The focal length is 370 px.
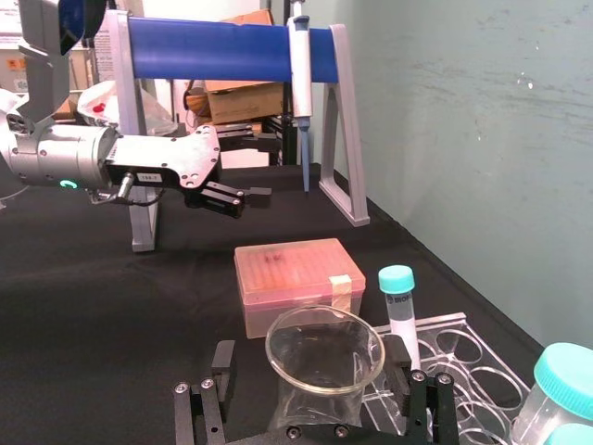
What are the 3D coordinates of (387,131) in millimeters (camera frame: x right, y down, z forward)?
(263, -262, 1036)

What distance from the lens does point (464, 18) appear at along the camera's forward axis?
2.377 ft

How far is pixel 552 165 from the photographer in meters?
0.580

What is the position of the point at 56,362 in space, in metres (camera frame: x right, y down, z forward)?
(-0.207, 0.120, 0.313)

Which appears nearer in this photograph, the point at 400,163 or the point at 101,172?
the point at 101,172

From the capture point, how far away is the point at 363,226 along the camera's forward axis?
21.73 inches

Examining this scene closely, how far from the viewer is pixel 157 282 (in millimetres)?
416

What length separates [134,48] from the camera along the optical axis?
0.426m

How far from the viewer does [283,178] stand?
0.721 metres

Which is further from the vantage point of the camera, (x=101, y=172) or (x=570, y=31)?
(x=570, y=31)

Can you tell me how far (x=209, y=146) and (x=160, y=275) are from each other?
0.589 feet

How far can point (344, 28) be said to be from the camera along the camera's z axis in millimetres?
490

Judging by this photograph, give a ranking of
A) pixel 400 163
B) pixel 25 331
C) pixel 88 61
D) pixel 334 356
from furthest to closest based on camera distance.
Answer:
pixel 88 61 > pixel 400 163 > pixel 25 331 > pixel 334 356

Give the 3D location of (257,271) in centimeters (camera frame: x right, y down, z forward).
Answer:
(-3.7, 4.6, 35.3)

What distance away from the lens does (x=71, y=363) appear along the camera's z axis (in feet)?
1.022

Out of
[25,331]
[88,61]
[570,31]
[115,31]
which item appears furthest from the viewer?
[88,61]

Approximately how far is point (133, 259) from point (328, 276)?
0.257m

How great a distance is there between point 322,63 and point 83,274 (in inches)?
15.98

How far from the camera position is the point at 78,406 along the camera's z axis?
27.7 cm

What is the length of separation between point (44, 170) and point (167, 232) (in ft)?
0.702

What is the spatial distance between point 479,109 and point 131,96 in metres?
0.627

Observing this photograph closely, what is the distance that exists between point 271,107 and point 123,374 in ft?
5.398

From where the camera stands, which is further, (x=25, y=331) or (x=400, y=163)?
(x=400, y=163)
